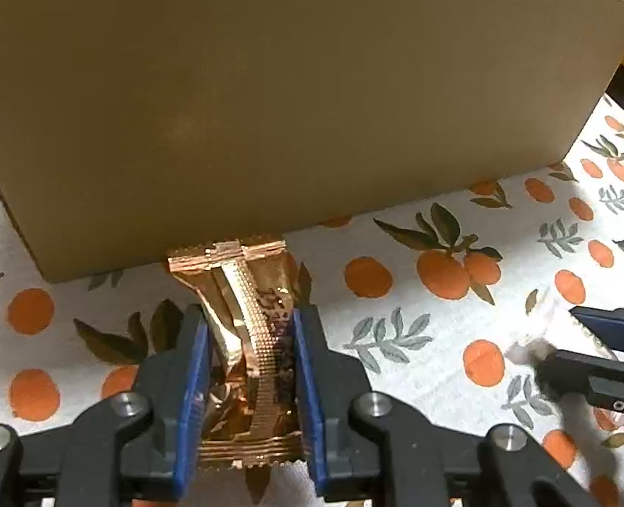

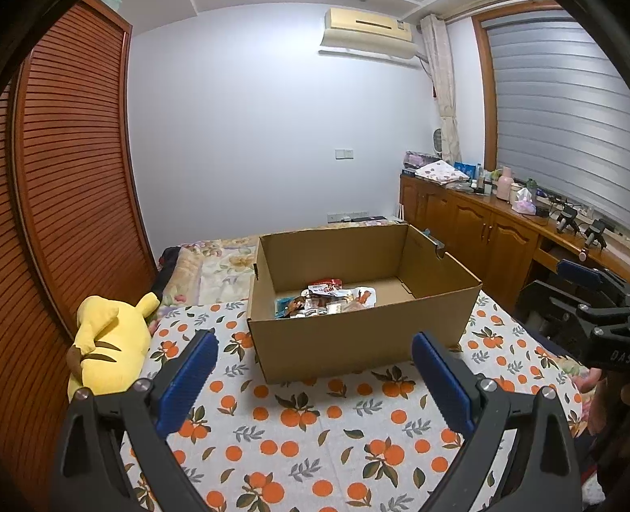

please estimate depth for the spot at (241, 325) about 407 millimeters
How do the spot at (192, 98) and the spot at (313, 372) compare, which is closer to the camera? the spot at (313, 372)
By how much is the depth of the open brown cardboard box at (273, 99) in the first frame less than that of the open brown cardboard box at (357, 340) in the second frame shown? 151 millimeters
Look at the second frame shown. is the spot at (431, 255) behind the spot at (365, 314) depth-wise yes
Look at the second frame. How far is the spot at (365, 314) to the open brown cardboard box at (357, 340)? about 43 millimeters
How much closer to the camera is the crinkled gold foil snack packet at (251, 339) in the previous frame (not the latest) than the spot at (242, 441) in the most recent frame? 107 millimeters
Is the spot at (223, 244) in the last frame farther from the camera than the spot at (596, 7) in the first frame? yes
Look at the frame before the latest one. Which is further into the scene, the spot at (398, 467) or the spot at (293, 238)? the spot at (293, 238)
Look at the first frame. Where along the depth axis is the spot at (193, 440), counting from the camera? about 81 millimeters
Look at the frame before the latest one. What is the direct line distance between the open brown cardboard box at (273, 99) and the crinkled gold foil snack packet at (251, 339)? about 68 millimeters
